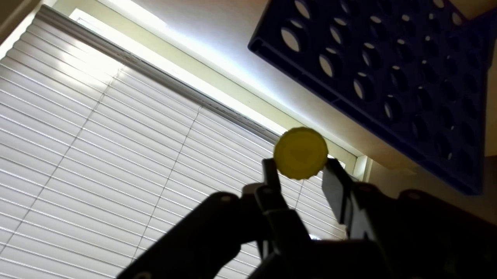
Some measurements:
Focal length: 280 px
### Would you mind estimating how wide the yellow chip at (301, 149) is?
roughly 3.0 centimeters

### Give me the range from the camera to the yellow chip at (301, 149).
roughly 16.1 centimeters

